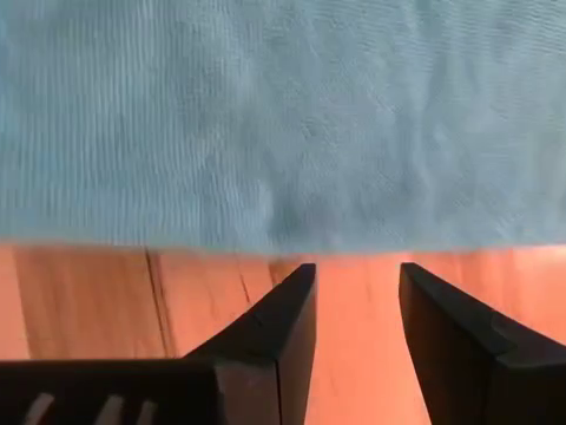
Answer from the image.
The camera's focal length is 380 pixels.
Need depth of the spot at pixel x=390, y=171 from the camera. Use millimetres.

approx. 148 millimetres

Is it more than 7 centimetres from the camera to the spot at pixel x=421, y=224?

yes

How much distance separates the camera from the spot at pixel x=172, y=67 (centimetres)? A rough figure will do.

approx. 13 centimetres

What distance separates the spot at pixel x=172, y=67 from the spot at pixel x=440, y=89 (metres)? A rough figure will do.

approx. 0.10 metres

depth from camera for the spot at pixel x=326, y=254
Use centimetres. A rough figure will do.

approx. 14 centimetres

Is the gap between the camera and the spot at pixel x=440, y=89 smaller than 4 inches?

no

